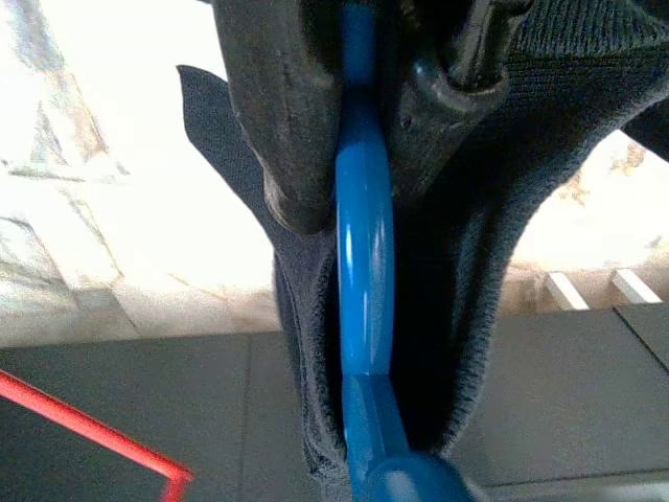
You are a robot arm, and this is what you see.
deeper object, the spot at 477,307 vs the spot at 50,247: the spot at 50,247
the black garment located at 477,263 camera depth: 7.7 cm
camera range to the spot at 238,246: 93.2 cm
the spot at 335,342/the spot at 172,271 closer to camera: the spot at 335,342
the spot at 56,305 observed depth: 98.0 cm
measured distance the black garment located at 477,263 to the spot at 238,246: 88.9 cm
